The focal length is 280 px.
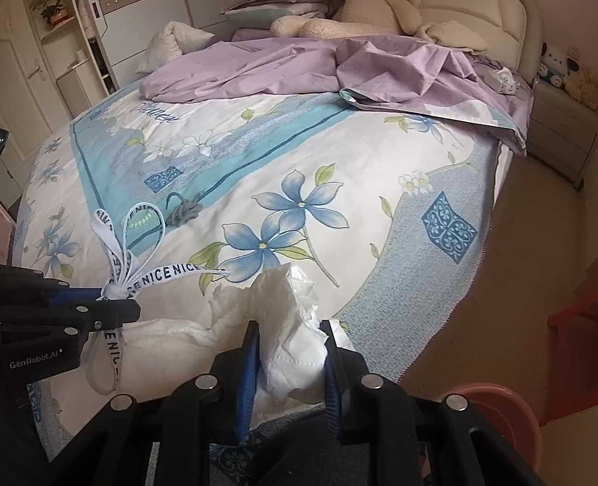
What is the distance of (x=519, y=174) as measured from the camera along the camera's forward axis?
20.62 inches

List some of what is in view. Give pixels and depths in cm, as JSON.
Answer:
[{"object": "tissue", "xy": [289, 329], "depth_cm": 9.3}, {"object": "basin", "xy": [496, 403], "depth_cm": 30.4}, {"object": "bed", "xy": [340, 164], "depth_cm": 43.2}]

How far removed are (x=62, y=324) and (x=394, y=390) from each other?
149 millimetres

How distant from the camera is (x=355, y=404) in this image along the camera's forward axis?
6.9cm

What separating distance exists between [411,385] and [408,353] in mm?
45

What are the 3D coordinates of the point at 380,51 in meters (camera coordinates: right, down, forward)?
(0.212, -0.491, 0.579)

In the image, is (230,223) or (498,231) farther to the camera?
(498,231)

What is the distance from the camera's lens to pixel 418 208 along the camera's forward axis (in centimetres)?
40.9

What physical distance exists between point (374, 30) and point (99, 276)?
139.2 centimetres

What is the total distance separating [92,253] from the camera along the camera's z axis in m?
0.380

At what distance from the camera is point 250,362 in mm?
88

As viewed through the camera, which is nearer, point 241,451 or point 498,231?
point 241,451

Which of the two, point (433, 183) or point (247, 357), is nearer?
point (247, 357)

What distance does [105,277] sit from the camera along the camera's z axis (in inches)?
13.46

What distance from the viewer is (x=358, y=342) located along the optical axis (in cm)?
33.1

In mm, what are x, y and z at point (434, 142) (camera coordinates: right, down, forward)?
(268, -200, 487)

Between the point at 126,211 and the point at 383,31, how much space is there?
1.334 m

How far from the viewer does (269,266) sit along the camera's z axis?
32.2cm
